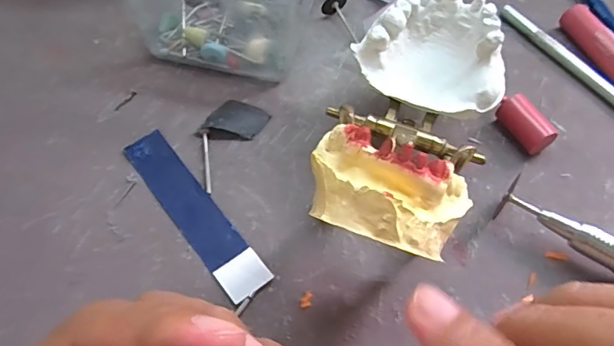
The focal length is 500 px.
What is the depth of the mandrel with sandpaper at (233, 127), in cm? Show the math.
Endpoints: (268, 113), (205, 191)
True size ~ 5.3 cm
Apparent size = sqrt((268 - 205)**2 + (191 - 113)**2) = 100 px
Distance = focal length * true size / apparent size = 500 * 5.3 / 100 = 26.5 cm
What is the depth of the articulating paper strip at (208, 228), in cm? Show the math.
Endpoints: (140, 139), (255, 292)
True size ~ 9.2 cm
Apparent size = sqrt((255 - 140)**2 + (292 - 139)**2) = 191 px
Distance = focal length * true size / apparent size = 500 * 9.2 / 191 = 24.1 cm
